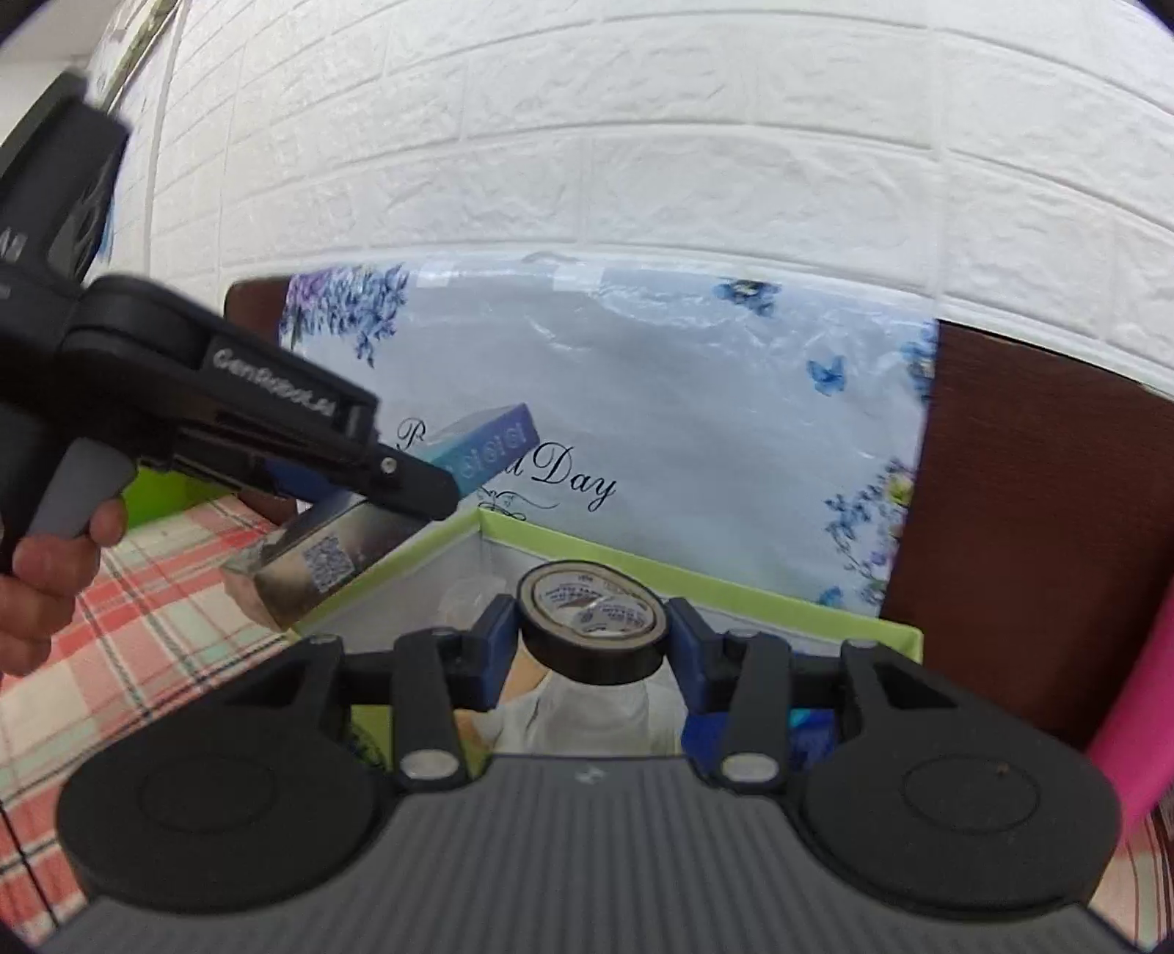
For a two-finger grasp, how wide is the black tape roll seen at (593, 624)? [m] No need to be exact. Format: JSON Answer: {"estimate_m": 0.03}
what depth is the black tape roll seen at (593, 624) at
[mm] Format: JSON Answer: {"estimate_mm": 122}
